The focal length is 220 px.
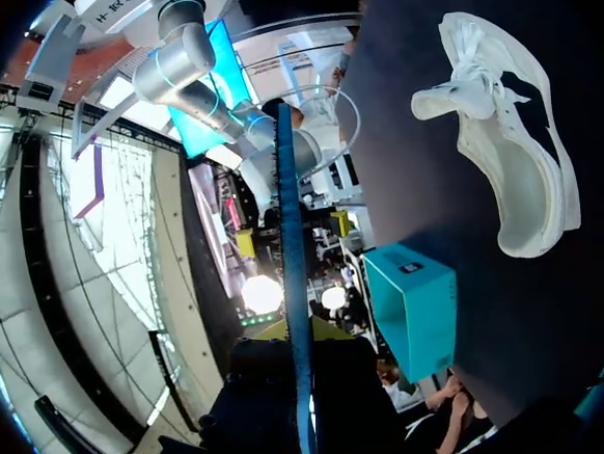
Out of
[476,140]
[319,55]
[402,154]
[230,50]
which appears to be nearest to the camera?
[476,140]

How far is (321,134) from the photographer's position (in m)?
1.405

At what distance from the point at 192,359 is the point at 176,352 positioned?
48.7 centimetres

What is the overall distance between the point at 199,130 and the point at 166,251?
452.4 cm

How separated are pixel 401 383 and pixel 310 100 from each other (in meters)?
2.937

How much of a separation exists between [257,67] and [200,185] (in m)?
4.314

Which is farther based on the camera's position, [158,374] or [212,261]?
[212,261]

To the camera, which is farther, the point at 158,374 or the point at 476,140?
the point at 158,374

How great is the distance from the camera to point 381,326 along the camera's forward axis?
0.736m

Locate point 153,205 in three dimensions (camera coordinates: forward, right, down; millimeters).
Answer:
(4740, -3862, -589)

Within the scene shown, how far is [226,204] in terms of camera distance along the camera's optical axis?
6.491 meters

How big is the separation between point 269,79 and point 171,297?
5374 mm

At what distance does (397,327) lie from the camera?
2.265ft

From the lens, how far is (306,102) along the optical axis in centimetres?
141.1

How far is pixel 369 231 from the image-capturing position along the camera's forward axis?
100.16 inches

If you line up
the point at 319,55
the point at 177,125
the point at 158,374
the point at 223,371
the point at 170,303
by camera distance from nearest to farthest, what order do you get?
the point at 177,125 → the point at 319,55 → the point at 158,374 → the point at 170,303 → the point at 223,371

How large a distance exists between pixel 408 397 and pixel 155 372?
5068 mm

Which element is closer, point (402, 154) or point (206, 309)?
point (402, 154)

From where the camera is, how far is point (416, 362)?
0.409 m

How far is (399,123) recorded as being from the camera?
45.8 cm

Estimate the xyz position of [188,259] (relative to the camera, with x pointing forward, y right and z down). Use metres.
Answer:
(5.395, -3.108, 0.862)

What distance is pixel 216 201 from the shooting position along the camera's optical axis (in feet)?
20.980

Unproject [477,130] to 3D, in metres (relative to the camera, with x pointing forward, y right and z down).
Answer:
(0.149, 0.173, -0.097)
